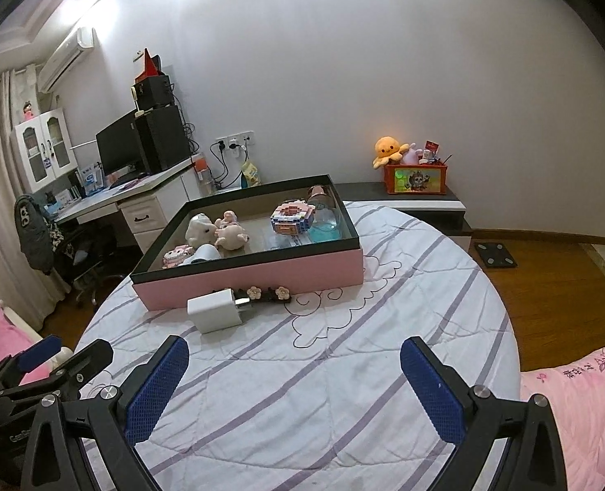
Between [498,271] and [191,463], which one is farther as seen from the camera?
[498,271]

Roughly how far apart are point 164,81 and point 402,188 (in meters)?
1.478

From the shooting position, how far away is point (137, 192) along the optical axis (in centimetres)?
106.2

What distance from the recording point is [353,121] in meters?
1.263

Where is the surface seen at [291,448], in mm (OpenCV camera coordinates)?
(-6, 141, 135)

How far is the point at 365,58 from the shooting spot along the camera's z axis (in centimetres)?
104.9

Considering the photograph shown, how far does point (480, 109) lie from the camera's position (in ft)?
3.427

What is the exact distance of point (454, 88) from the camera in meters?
1.029

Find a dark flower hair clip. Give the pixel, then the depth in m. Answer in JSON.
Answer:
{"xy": [266, 293], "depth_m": 0.272}

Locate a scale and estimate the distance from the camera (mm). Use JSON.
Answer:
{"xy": [494, 254], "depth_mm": 1277}

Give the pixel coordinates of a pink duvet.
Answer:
(577,404)

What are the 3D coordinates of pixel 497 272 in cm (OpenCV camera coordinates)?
(115.3, 13.0, 116.9)

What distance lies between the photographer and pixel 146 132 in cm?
109.4

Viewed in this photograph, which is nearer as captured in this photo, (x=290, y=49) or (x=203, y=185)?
(x=290, y=49)

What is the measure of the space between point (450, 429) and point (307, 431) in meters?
0.126

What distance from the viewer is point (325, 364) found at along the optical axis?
0.196 meters

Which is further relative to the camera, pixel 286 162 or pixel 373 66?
pixel 286 162

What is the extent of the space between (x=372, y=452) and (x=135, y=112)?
1.824 metres

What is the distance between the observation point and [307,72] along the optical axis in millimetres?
1145

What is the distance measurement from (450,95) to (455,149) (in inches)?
13.07

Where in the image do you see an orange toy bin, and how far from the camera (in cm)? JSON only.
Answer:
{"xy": [414, 178], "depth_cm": 116.9}
